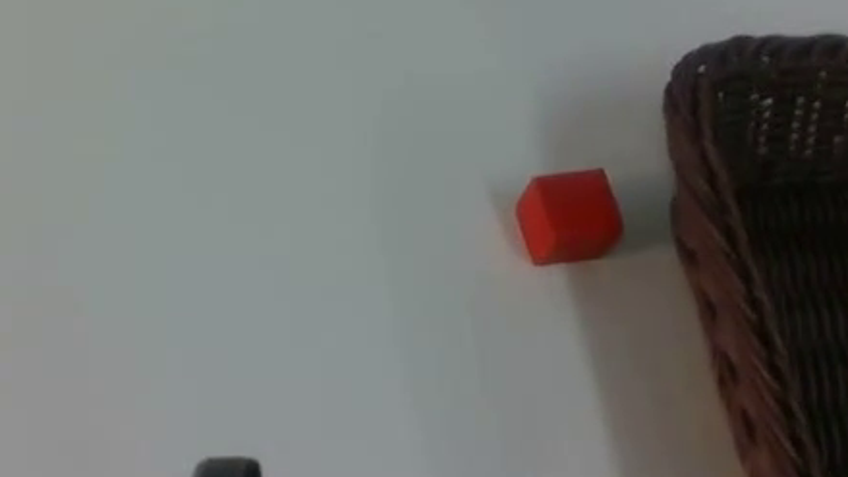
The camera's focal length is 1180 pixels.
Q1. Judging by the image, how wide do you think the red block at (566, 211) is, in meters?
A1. 0.039 m.

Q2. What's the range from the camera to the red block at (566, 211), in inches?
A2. 17.8 in.

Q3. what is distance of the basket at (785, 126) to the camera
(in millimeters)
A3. 476 mm.

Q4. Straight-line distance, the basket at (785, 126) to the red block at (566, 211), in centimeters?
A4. 10.1 cm.

